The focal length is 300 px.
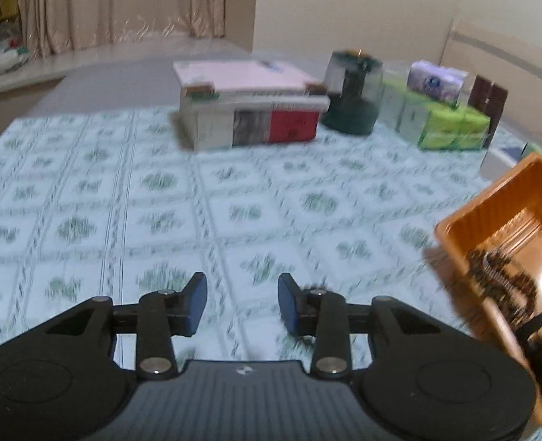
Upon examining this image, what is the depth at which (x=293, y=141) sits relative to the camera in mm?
492

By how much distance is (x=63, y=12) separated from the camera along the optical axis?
1.152 meters

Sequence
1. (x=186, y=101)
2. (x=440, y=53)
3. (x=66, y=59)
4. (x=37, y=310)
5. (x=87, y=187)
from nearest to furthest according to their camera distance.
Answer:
1. (x=37, y=310)
2. (x=87, y=187)
3. (x=186, y=101)
4. (x=66, y=59)
5. (x=440, y=53)

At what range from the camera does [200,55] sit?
1.064m

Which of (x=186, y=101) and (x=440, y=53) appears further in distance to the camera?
(x=440, y=53)

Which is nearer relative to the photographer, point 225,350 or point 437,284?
point 225,350

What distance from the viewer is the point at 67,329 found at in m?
0.071

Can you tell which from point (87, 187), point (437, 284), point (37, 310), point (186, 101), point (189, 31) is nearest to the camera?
point (37, 310)

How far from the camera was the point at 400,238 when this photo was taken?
33.7cm

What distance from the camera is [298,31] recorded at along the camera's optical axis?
114.0cm

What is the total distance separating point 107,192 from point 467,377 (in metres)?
0.383

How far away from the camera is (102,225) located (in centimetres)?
29.1

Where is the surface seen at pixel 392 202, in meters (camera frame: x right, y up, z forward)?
(0.168, 0.023, 0.388)

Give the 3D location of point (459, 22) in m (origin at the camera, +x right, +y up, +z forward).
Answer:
(1.172, 1.148, 1.233)

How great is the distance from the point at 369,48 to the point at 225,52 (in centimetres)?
72.7

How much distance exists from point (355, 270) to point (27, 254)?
34.2cm

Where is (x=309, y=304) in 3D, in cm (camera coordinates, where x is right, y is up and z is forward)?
(1.3, -2.8, 9.9)

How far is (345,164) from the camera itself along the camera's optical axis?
0.450 metres

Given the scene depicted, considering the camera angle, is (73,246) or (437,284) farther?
(437,284)

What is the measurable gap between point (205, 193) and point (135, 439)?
0.332 m

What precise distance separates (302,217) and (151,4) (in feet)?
6.036

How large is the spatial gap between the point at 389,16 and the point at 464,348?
64.91 inches

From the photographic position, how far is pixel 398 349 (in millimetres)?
65
